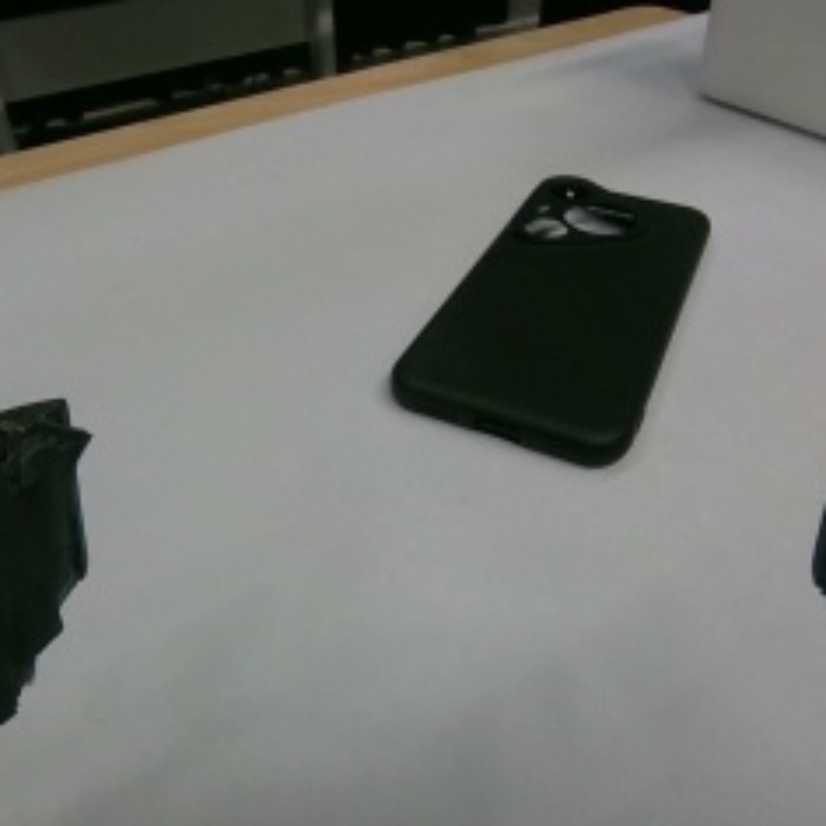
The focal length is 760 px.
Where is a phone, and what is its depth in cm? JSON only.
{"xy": [530, 362], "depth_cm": 24.5}
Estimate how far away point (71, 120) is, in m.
1.947
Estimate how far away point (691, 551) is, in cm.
20.0
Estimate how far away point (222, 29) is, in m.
1.688
